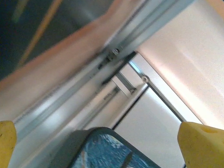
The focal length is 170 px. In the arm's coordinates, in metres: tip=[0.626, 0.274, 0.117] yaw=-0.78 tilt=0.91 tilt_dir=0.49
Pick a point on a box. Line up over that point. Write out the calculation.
Box: pixel (108, 153)
Spot straight below the gripper: (81, 131)
Offset right in the image ≈ 0.017 m
Offset up in the image ≈ -0.014 m
Image right, in the arm's axes = (cos(yaw), sin(yaw)) = (cos(-0.78), sin(-0.78)) = (0.711, -0.703)
Image up, in the arm's axes = (-sin(yaw), cos(yaw)) = (0.703, 0.711)
Move = offset right × image right + offset up × image up = 0.017 × (0.711, -0.703) + (-0.014) × (0.703, 0.711) = (0.002, -0.022) m
New position = tip + move = (0.626, 0.274) + (0.002, -0.022) = (0.628, 0.252) m
Distance to move = √(0.002² + (-0.022)²) = 0.022 m
Lined up already (within 0.02 m)? 0.022 ≥ 0.02, so no
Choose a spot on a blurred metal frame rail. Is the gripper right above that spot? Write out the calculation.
Blurred metal frame rail: pixel (130, 35)
Spot straight below the gripper: (81, 131)
Offset right in the image ≈ 0.070 m
Offset up in the image ≈ 0.116 m
Image right, in the arm's axes = (cos(yaw), sin(yaw)) = (cos(-0.78), sin(-0.78)) = (0.711, -0.703)
Image up, in the arm's axes = (-sin(yaw), cos(yaw)) = (0.703, 0.711)
Move = offset right × image right + offset up × image up = 0.070 × (0.711, -0.703) + 0.116 × (0.703, 0.711) = (0.131, 0.033) m
New position = tip + move = (0.626, 0.274) + (0.131, 0.033) = (0.757, 0.307) m
Distance to move = √(0.131² + 0.033²) = 0.135 m
Lined up (within 0.02 m)? 0.135 ≥ 0.02, so no
